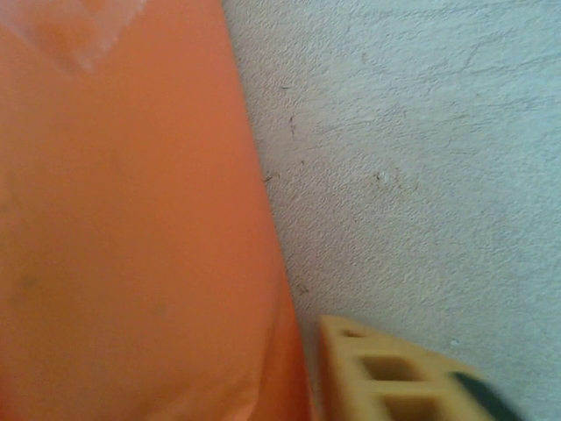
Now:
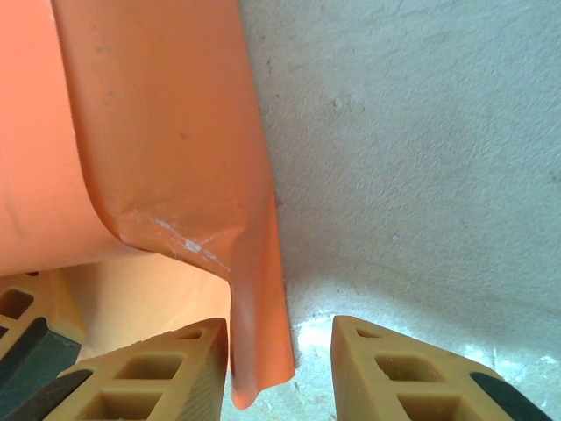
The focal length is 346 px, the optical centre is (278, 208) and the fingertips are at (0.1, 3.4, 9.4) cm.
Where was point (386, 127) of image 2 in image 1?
[446, 211]
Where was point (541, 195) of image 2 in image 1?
out of view
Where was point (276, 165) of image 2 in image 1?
[300, 245]
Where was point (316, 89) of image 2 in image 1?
[354, 158]
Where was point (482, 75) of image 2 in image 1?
out of view
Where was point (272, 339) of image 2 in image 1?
out of view
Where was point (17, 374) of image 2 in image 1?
out of view
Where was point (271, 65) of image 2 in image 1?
[294, 123]
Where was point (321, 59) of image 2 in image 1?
[361, 120]
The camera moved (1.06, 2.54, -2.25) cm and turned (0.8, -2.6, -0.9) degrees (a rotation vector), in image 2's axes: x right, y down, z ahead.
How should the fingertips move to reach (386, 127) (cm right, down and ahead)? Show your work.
Same point in image 1: (446, 211)
Lens distortion: small
Without the rotation = (446, 211) rotated by (-0.8, 2.6, 0.9) degrees = (466, 219)
Shift in y = 219 - 127 = 92 px
Pixels from centre = 219 - 208 = 11 px
Depth = (focal length * move down - pixels from centre * move ahead) / shift = (346 * 2.54 - 11 * (-2.25)) / 92 = (878.84 - (-24.75)) / 92 = 903.59 / 92 = 9.8 cm
Right of the camera = (x - centre x) * depth / focal length = (386 - 278) * 9.8 / 346 = 3.1 cm
Down from the camera = (y - centre y) * depth / focal length = (127 - 208) * 9.8 / 346 = -2.3 cm
From the fingertips = (right, down, depth) - fingertips = (3.1, -2.3, 9.8) - (0.1, 3.4, 9.4) = (3.0, -5.7, 0.4) cm
Between the fingers? no
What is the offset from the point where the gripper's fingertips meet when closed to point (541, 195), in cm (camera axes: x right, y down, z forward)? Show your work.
Same point in image 1: out of view, so can't triangulate
Depth ≈ 8.7 cm
Right of the camera = (x - centre x) * depth / focal length = (541 - 278) * 8.7 / 346 = 6.6 cm
Down from the camera = (y - centre y) * depth / focal length = (195 - 208) * 8.7 / 346 = -0.3 cm
From the fingertips = (right, down, depth) - fingertips = (6.6, -0.3, 8.7) - (0.1, 3.4, 9.4) = (6.5, -3.7, -0.7) cm
Between the fingers? no
